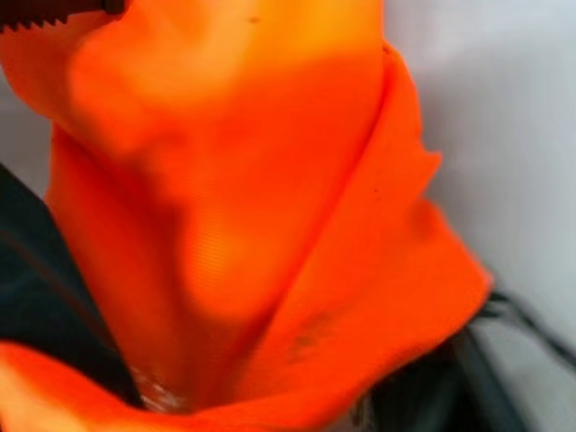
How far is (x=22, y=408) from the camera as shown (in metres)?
0.040

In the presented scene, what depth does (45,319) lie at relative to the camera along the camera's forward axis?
0.059 m

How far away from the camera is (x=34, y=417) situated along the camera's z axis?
40 mm

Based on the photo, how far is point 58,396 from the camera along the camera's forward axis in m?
0.043

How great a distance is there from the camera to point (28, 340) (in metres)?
0.056

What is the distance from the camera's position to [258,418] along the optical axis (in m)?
0.057

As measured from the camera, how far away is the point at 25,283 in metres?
0.061

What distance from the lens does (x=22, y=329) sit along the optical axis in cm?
5.6
